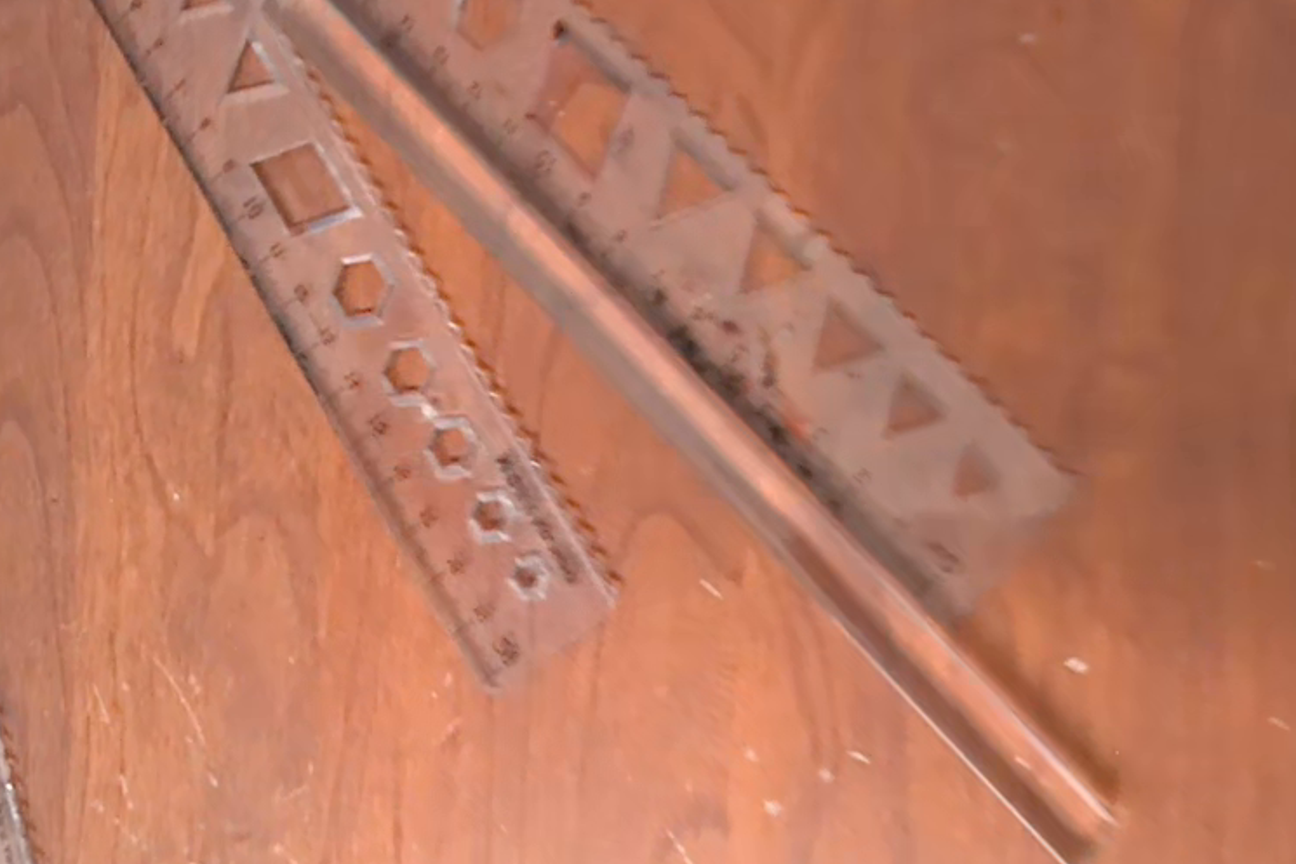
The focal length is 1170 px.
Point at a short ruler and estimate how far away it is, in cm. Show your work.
Pixel: (924, 466)
Endpoints: (553, 220), (677, 96)
Size in pixels = √((677 − 553)² + (220 − 96)²) = 175 px
Physical size ≈ 3.0 cm
Depth = focal length × physical size / size in pixels = 1170 × 3.0 / 175 = 20.1 cm
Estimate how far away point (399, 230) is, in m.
0.222
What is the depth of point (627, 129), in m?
0.209
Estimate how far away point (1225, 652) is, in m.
0.184
